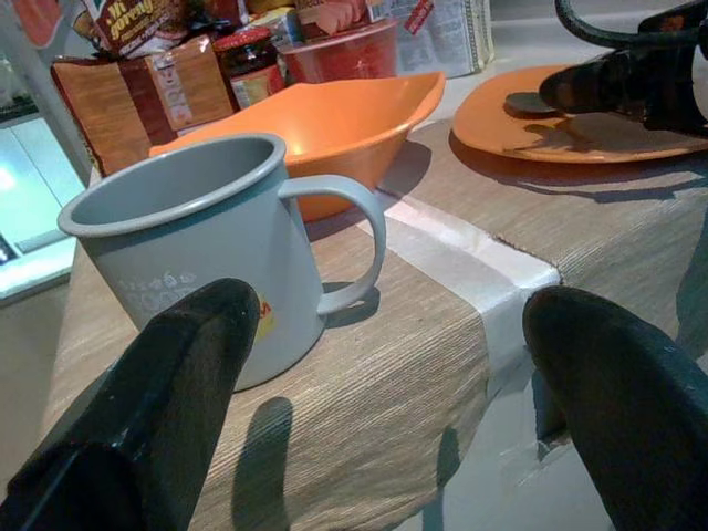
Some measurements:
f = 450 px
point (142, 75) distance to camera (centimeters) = 46
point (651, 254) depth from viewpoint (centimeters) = 23
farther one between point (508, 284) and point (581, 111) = point (581, 111)
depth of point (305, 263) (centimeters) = 18
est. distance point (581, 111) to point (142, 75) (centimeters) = 42
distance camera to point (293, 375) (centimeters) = 18
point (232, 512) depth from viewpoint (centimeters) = 16
